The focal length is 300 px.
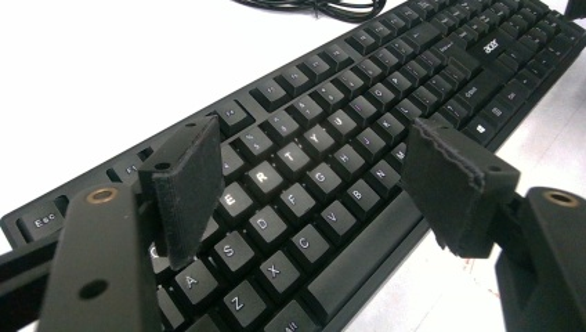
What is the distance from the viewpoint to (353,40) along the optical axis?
8.20 inches

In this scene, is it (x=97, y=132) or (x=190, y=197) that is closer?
(x=190, y=197)

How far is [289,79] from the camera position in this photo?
0.589ft

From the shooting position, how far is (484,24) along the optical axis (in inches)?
9.67

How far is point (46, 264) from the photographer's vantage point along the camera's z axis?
0.06 m

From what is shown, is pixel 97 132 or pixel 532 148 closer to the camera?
pixel 97 132

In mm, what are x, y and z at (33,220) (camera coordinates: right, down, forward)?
(-106, 22, 122)

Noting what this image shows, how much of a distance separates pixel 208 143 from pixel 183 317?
0.227 ft

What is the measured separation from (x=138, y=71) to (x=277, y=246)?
0.15m

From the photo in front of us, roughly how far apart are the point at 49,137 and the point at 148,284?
0.502 feet

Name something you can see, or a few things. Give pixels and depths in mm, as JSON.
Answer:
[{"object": "white counter", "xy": [123, 61], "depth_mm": 195}]

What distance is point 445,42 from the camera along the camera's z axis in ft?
0.73

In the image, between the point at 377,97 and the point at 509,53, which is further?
the point at 509,53

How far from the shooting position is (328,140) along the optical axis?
0.535ft

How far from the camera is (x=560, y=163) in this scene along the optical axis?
8.28 inches

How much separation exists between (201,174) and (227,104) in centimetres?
8.0

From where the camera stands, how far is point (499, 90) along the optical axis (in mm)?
215

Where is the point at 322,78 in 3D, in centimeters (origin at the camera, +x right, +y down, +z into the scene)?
(1.9, -5.5, 18.9)
